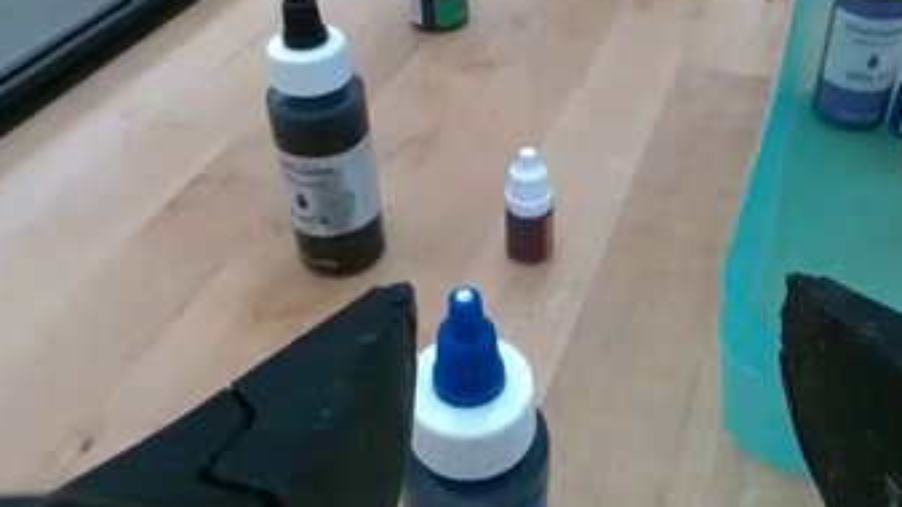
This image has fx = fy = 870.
In which horizontal direction in the image should the gripper be moved to line up with the upright white-shouldered blue-capped bottle at <471, 452>?
left
gripper goes 130 mm forward, fingertips past the tiny dark bottle at <527, 204>?
no
Using the upright white-shouldered blue-capped bottle at <471, 452> as the origin, is the tiny dark bottle at <527, 204> up or down along the image's vertical axis?
up
Quick one: is the upright brown black-capped bottle at <321, 142> closer to the lens than the upright white-shouldered blue-capped bottle at <471, 452>, or farther?
farther
